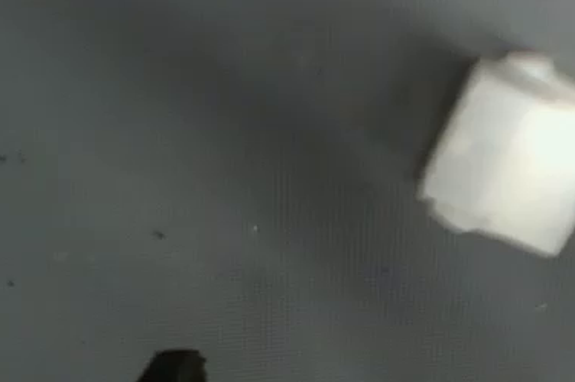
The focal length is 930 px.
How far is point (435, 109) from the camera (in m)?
0.154
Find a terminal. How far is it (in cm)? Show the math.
Location: (526, 156)
Endpoints: (485, 234), (563, 75)
Size in the image = sqrt((563 - 485)^2 + (234 - 75)^2) = 177 px
Actual size: about 2.8 cm
Depth = focal length * actual size / size in the image = 930 * 2.8 / 177 = 14.7 cm
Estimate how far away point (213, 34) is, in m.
0.152
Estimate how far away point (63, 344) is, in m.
0.180
